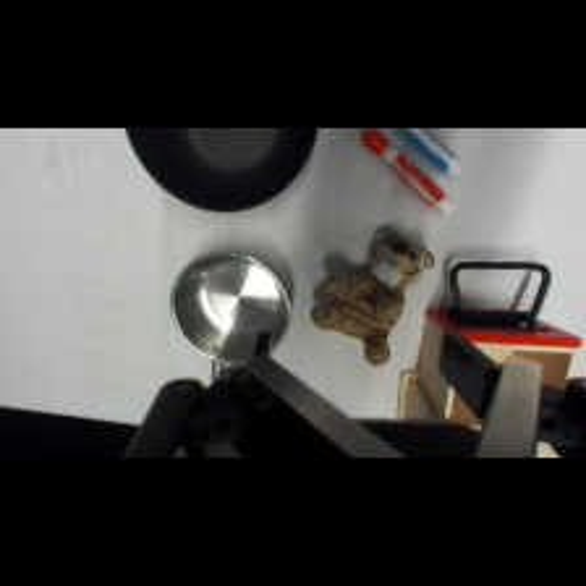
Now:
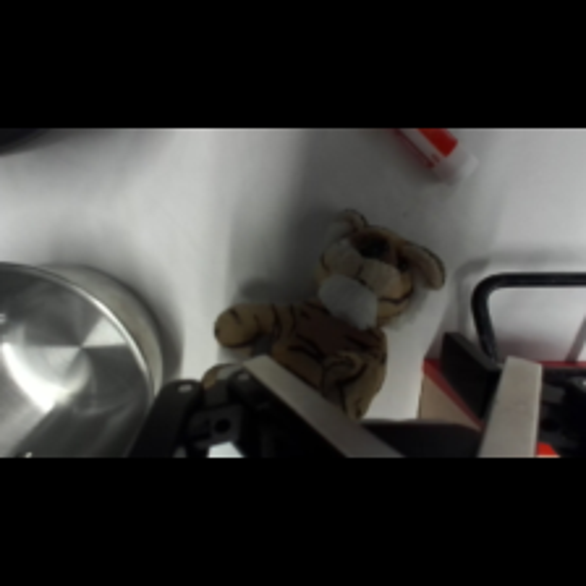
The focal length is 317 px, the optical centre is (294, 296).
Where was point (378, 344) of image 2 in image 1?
[400, 294]
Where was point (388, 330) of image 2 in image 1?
[405, 289]
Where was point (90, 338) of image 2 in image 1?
[245, 292]
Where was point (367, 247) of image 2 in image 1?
[397, 248]
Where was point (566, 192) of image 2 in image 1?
[503, 218]
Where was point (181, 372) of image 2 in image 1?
[290, 311]
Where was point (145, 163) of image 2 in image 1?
[283, 203]
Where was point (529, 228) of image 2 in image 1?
[483, 237]
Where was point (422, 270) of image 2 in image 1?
[423, 260]
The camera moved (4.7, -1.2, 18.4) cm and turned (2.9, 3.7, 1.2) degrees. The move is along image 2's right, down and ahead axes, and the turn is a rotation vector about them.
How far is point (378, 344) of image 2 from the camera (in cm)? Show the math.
Match in image 1: (400, 294)
Lens distortion: small
With the camera's turn undone = (400, 294) rotated by (-2.9, -3.7, -1.2) degrees = (378, 308)
Disparity in y = 308 − 344 = -36 px
Pixels from centre = 308 − 296 = 12 px
Depth = (focal length × move down − pixels from centre × move ahead) / disparity = (317 × (-1.2) − 12 × 18.4) / (-36) = (-380.4 − 220.8) / (-36) = -601.2 / (-36) = 16.7 cm
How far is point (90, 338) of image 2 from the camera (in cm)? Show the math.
Match in image 1: (245, 292)
Lens distortion: small
With the camera's turn undone = (245, 292) rotated by (-2.9, -3.7, -1.2) degrees = (224, 309)
Disparity in x = 224 − 90 = 134 px
Pixels from centre = 224 − 294 = -70 px
Depth = (focal length × move right − pixels from centre × move ahead) / disparity = (317 × 4.7 − (-70) × 18.4) / 134 = (1489.9 − (-1288)) / 134 = 2777.9 / 134 = 20.7 cm
